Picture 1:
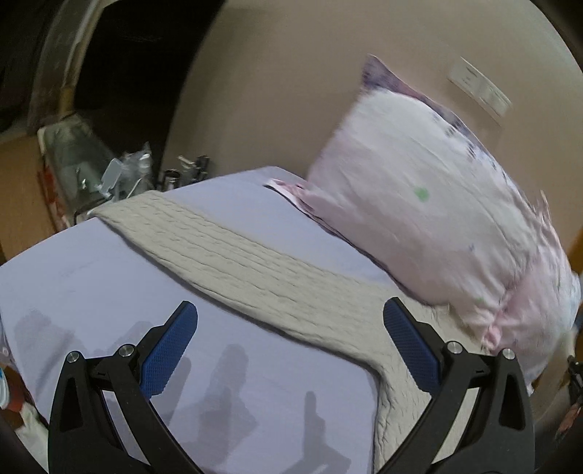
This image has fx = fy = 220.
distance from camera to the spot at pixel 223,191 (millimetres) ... 304
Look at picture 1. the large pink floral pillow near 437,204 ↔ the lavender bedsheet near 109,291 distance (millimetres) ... 395
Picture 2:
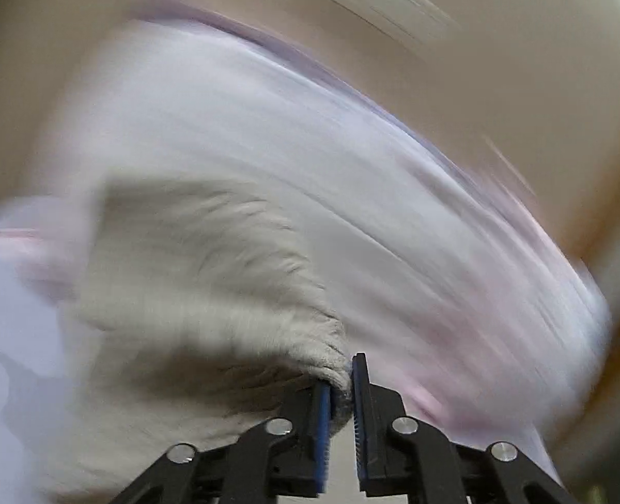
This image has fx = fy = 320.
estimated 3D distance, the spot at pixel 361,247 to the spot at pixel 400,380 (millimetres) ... 175
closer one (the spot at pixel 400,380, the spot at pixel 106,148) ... spot at pixel 106,148
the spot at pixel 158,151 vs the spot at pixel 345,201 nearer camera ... spot at pixel 158,151
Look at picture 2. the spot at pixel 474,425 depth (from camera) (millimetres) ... 391
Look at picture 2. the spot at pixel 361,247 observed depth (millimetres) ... 289
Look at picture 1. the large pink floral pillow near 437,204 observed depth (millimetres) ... 279
